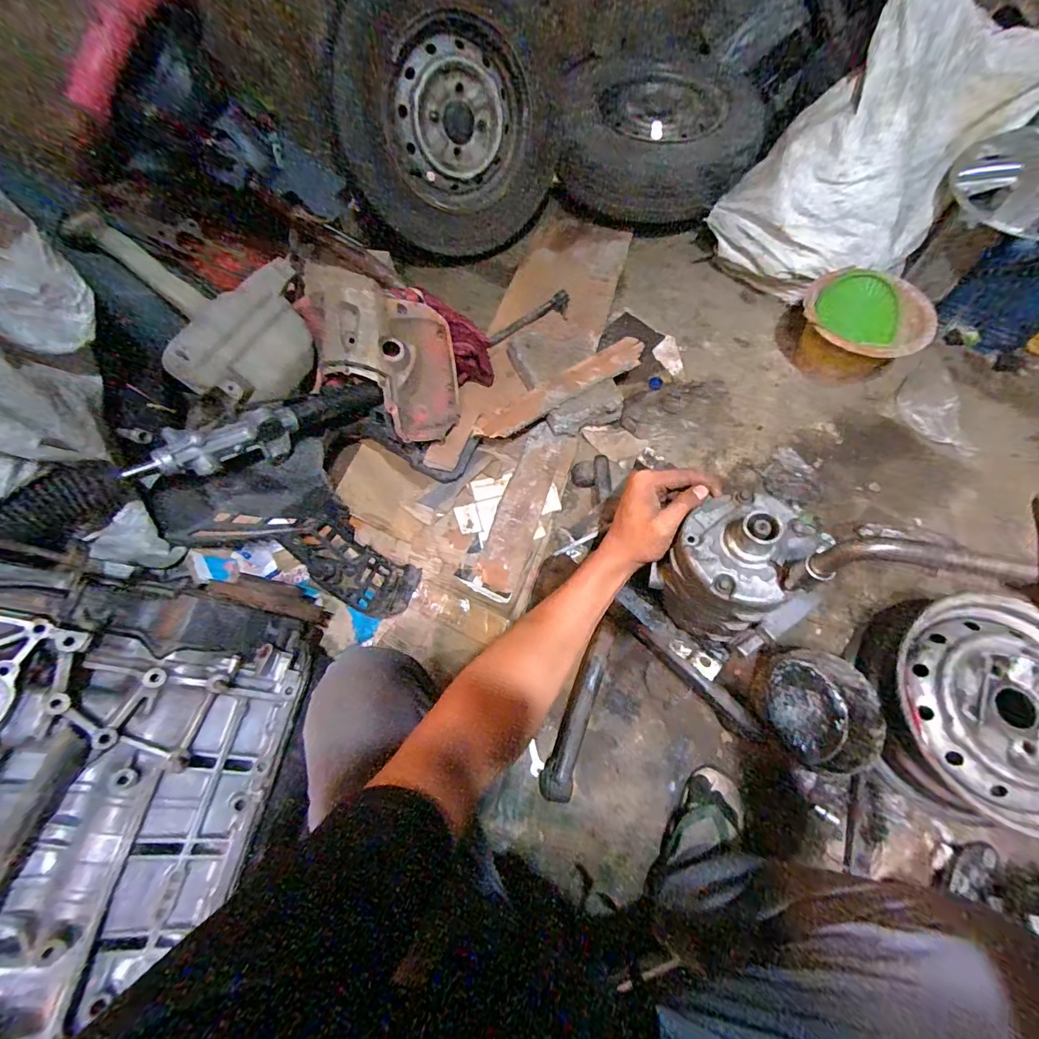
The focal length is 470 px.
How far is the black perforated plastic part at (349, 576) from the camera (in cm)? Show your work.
Edge pixels: (288, 535), (405, 610)
Actual size ≈ 26.5 cm
Size in the image = sqrt((405 - 288)^2 + (610 - 535)^2) = 139 px
Distance from the camera = focal length * actual size / size in the image = 470 * 26.5 / 139 = 89.6 cm
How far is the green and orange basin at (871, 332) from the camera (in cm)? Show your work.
Edge pixels: (793, 336), (935, 336)
Actual size ≈ 31.9 cm
Size in the image = 935 - 793 = 142 px
Distance from the camera = focal length * actual size / size in the image = 470 * 31.9 / 142 = 105.6 cm
